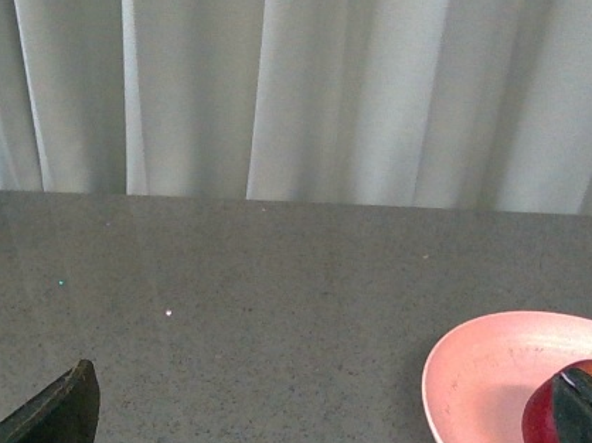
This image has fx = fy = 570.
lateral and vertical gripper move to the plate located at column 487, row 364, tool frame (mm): 170 to the right / 229 down
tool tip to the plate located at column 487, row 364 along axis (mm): 278
